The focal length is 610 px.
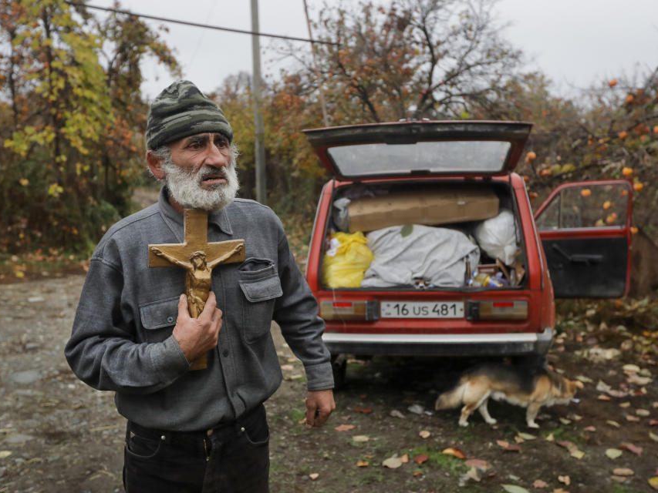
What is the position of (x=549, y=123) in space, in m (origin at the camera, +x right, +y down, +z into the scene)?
(3.33, -1.85, 9.16)

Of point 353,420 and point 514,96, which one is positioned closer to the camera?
point 353,420

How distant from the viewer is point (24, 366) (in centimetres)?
533

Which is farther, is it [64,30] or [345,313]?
[64,30]

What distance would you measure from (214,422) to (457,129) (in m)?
2.88

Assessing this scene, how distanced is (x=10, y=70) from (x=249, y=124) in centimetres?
771

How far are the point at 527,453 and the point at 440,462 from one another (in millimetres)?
572

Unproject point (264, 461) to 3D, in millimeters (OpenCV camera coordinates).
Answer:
(-204, 687, 1956)

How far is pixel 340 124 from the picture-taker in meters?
11.5

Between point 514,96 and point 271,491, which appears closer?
point 271,491

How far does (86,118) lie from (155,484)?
10707 mm

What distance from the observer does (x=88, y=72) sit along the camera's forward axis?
11.1m

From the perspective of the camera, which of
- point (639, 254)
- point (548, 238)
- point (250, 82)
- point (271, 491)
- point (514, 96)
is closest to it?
point (271, 491)

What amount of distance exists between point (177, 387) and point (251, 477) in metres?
0.39

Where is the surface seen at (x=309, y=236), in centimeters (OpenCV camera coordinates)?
(-50, -27, 1599)

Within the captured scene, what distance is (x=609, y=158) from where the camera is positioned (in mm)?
6097

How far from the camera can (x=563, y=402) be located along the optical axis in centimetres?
418

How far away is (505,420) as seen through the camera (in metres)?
4.27

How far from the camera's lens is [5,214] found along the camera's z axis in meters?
12.4

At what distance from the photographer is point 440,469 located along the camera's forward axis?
350cm

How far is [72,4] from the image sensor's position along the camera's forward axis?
10.3m

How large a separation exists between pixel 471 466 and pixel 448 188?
2.23 meters

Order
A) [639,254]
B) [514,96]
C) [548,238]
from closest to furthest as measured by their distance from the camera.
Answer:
1. [548,238]
2. [639,254]
3. [514,96]
